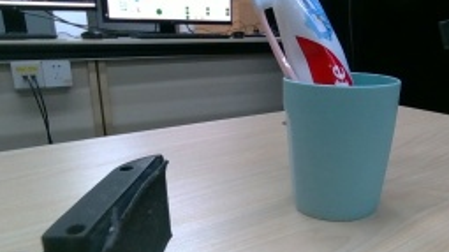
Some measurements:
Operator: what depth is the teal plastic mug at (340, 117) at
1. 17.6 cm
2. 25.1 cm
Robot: 2
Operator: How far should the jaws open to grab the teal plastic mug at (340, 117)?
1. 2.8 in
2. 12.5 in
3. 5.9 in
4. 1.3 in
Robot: 1
